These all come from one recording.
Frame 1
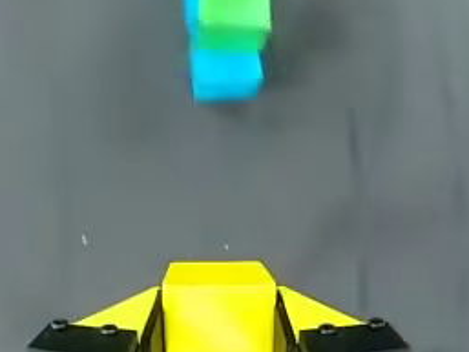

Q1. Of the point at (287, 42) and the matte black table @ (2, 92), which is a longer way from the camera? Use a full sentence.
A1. Between the matte black table @ (2, 92) and the point at (287, 42), the one that lies farther from the camera is the point at (287, 42).

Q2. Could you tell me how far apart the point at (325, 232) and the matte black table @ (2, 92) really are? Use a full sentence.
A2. Between the point at (325, 232) and the matte black table @ (2, 92), the distance is 19.6 cm.

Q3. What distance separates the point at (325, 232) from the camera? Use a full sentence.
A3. The point at (325, 232) appears at a camera distance of 20.8 cm.

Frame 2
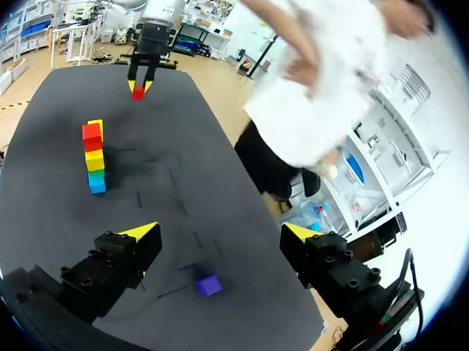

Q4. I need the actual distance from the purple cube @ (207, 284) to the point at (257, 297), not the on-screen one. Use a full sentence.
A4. The distance from the purple cube @ (207, 284) to the point at (257, 297) is 13.0 cm.

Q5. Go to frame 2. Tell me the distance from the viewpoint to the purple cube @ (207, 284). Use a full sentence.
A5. Along the camera's viewing axis, the purple cube @ (207, 284) is 22.5 cm out.

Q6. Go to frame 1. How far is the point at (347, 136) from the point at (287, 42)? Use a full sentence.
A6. The point at (287, 42) lies at a distance from the point at (347, 136) of about 6.4 cm.

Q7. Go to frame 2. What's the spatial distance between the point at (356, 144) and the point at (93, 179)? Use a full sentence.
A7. The point at (93, 179) lies at a distance from the point at (356, 144) of about 142.8 cm.

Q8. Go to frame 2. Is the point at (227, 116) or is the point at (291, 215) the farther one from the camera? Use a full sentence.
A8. As for the point at (227, 116) and the point at (291, 215), the farther away is the point at (227, 116).

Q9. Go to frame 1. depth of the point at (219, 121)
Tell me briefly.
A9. The point at (219, 121) sits 20.3 cm from the camera.

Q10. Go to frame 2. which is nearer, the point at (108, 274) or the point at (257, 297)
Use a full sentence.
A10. Of the point at (108, 274) and the point at (257, 297), the shallower in depth is the point at (108, 274).

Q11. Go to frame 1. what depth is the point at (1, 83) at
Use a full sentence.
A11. The z-distance from the camera to the point at (1, 83) is 18.2 cm.

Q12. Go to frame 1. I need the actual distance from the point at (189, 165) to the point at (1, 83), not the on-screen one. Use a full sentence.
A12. The straight-line distance between the point at (189, 165) and the point at (1, 83) is 11.7 cm.

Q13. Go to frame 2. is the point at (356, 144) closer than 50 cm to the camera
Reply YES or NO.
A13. NO

